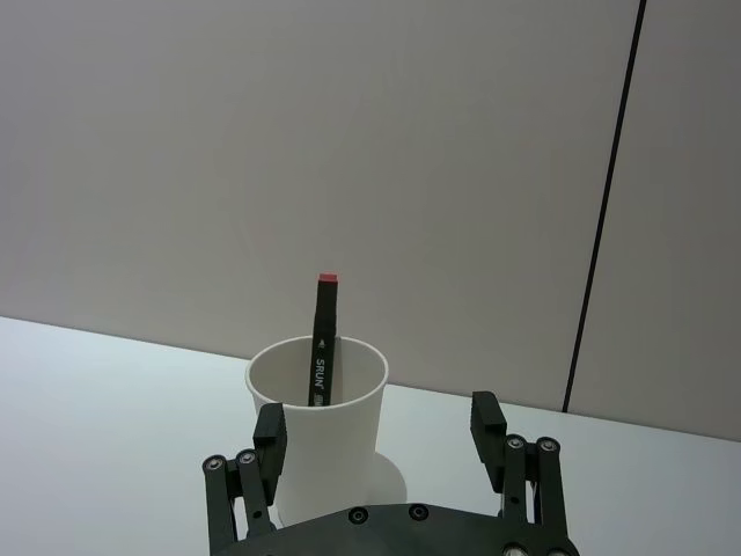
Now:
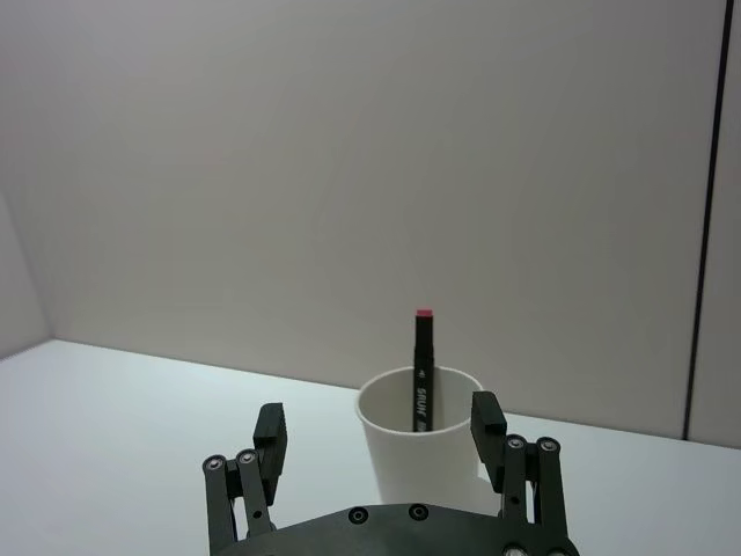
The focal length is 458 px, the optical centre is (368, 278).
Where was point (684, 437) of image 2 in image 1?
[564, 409]
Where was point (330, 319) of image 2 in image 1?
[223, 282]
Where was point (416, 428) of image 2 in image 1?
[312, 401]
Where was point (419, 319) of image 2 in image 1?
[322, 284]
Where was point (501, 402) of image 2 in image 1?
[399, 375]
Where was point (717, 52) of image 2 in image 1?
[630, 40]
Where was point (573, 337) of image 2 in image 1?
[474, 312]
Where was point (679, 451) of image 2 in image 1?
[559, 422]
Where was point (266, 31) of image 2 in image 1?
out of view
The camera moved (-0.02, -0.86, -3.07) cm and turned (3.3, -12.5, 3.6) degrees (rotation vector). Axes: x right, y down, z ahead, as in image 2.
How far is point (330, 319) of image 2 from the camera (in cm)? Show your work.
In image 1: (223, 282)
Lens distortion: small
With the camera's turn undone = (223, 282) rotated by (-3.3, 12.5, -3.6) degrees = (328, 313)
Shift in y = 313 − 319 = -6 px, too small to triangulate
Depth ≈ 52.8 cm
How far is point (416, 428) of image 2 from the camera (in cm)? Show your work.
In image 1: (312, 401)
Lens distortion: small
With the camera's turn undone = (312, 401) rotated by (-3.3, 12.5, -3.6) degrees = (421, 430)
Shift in x = 421 − 416 = 5 px, too small to triangulate
Depth ≈ 33.6 cm
